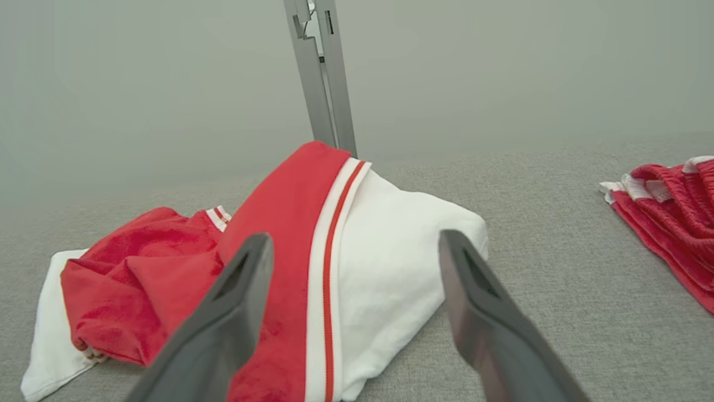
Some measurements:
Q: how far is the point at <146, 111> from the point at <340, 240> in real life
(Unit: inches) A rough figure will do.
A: 27 in
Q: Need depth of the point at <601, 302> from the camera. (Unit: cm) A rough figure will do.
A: 24 cm
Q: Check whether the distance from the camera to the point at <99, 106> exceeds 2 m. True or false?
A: false
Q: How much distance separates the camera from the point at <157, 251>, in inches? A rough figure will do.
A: 12 in
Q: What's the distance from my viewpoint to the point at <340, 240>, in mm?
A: 238 mm
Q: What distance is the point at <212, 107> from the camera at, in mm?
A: 753 mm
